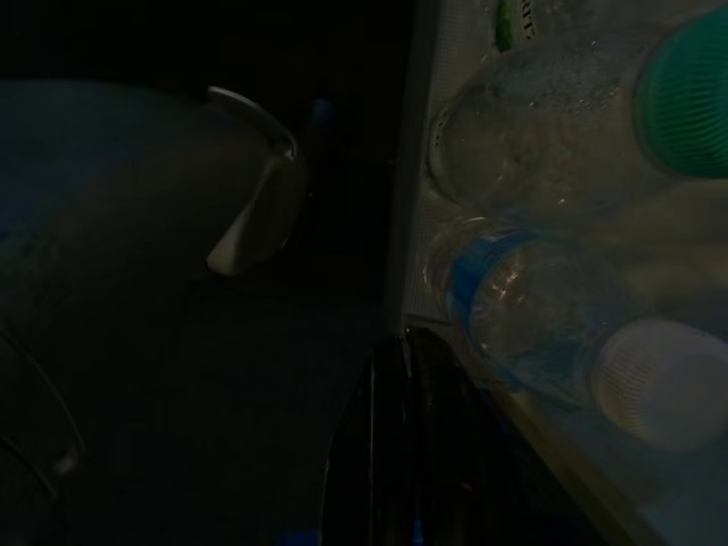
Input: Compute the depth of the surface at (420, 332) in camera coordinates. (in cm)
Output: 10.2 cm.
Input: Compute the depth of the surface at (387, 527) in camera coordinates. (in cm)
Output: 6.2 cm.
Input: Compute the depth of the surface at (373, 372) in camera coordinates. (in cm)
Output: 8.8 cm.
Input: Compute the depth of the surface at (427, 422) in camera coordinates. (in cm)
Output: 7.5 cm.
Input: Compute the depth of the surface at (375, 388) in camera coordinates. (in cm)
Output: 8.4 cm.
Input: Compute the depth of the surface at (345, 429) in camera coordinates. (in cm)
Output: 7.7 cm.
